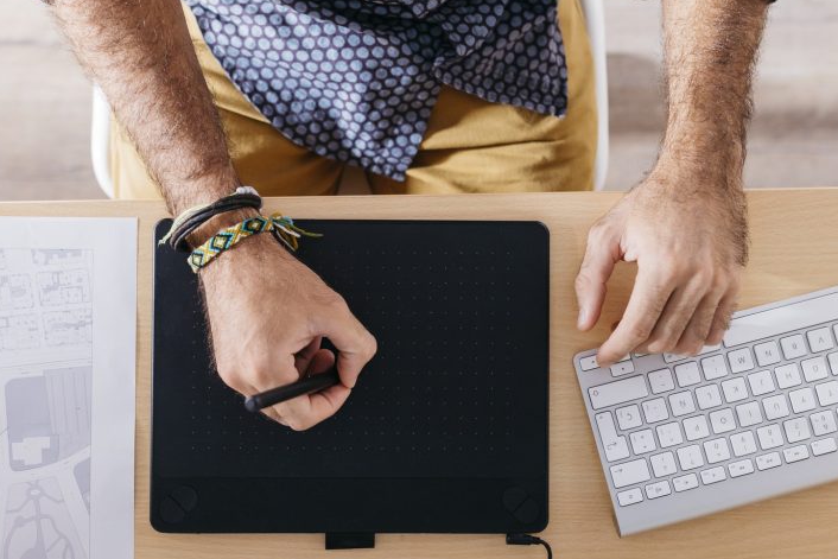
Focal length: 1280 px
the woven friendship bracelet at <246, 232> overall length ... 89 mm.
the graphics tablet_width ... 284 mm.
the woven friendship bracelet at <246, 232> width (real) ... 12 mm.
